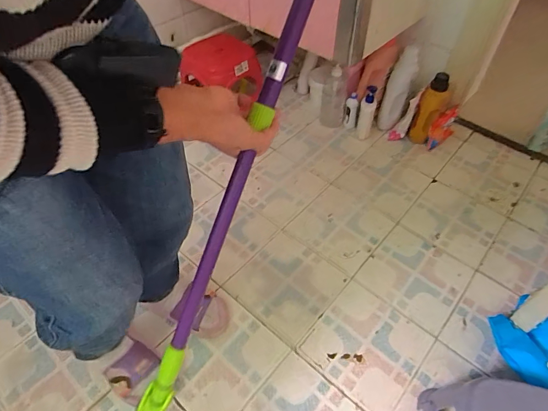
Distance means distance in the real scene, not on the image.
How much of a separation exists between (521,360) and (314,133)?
36.79 inches

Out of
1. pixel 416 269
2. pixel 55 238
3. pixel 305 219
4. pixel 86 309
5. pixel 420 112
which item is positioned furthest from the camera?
pixel 420 112

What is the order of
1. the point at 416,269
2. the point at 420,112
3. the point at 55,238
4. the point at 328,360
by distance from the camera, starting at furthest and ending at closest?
1. the point at 420,112
2. the point at 416,269
3. the point at 328,360
4. the point at 55,238

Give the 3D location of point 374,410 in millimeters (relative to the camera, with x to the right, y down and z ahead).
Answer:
(208, 424, 776)

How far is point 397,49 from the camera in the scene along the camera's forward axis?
48.35 inches

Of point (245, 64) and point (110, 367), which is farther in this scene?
point (245, 64)

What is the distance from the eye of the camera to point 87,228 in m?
0.43

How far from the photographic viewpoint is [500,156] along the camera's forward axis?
3.921 ft

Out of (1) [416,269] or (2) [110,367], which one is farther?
(1) [416,269]

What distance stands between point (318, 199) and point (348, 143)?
0.29 meters

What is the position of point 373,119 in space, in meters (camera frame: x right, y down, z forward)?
(0.347, -0.299, 1.298)

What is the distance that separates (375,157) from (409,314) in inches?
21.39

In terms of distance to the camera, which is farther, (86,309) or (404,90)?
(404,90)

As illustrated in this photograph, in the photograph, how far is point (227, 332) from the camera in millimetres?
896

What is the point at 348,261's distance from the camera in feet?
3.27

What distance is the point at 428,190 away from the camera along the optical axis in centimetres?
115.4

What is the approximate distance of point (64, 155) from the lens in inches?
11.94

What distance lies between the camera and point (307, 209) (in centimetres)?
110.9

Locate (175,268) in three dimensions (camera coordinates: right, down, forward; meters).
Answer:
(-0.224, 0.144, 0.865)

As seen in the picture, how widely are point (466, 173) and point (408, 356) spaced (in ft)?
2.09

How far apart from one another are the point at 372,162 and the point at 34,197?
103.3 cm

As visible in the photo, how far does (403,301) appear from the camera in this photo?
92.0 centimetres

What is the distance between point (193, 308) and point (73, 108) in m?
0.31
